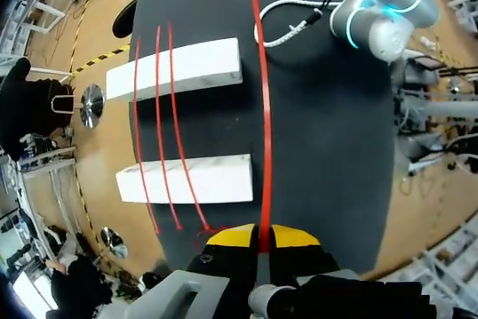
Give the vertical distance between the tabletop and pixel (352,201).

0 cm.

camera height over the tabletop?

41 cm.

